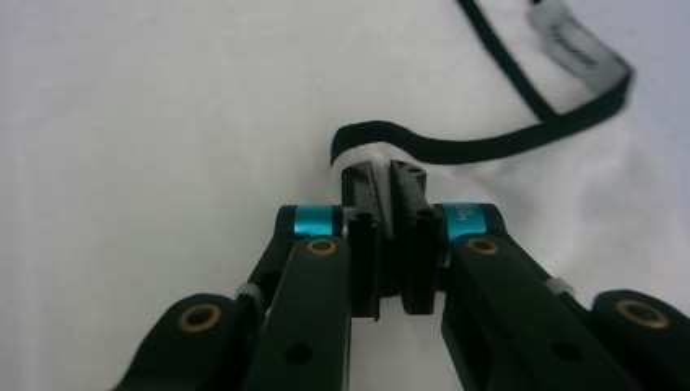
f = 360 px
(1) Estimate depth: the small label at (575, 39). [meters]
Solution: 0.163 meters, roughly.
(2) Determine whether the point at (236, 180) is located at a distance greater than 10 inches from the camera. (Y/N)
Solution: N.
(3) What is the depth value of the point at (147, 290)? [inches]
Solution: Approximately 4.0 inches.
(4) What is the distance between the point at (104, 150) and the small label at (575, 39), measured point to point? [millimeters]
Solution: It comes to 200 millimeters.
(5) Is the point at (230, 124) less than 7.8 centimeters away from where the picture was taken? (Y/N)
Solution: N.
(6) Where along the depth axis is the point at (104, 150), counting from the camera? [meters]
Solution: Around 0.116 meters.
